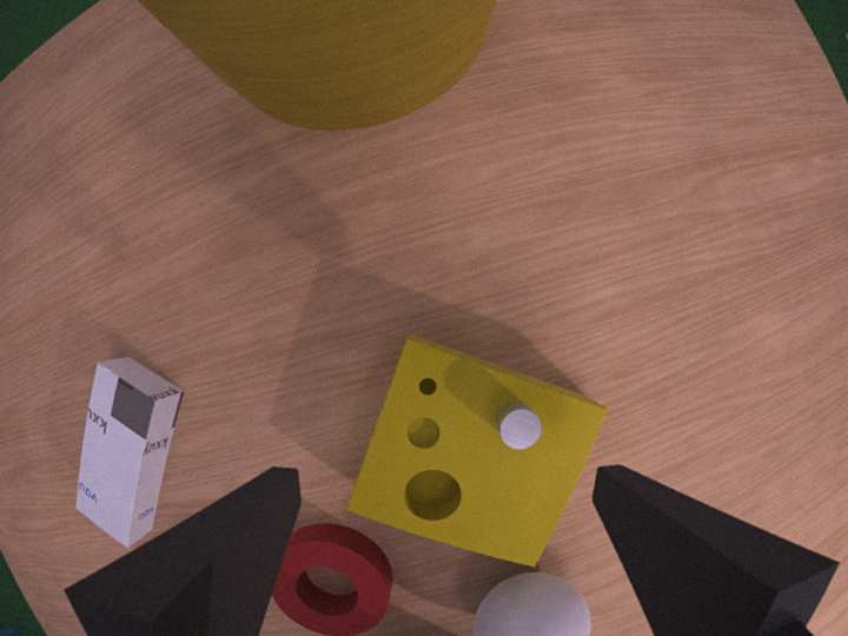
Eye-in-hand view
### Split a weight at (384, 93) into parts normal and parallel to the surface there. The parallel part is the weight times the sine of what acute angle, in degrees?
86

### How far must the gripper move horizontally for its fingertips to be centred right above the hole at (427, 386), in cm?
2.7

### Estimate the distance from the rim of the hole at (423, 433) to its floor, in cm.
0.5

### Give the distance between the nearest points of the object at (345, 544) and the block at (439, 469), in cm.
2.5

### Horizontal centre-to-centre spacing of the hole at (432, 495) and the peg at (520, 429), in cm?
4.6

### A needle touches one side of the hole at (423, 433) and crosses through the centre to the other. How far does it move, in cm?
1.3

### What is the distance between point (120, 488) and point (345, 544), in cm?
12.2

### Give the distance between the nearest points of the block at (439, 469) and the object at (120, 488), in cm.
10.1

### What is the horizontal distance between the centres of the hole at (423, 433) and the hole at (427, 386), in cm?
1.9

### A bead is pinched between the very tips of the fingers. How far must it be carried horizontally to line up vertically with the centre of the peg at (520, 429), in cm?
2.9

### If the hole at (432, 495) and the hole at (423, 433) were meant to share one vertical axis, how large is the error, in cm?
2.8

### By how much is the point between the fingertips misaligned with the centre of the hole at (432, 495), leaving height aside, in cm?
2.2

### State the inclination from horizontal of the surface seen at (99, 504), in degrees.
0

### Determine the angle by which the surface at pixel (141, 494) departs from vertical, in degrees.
0

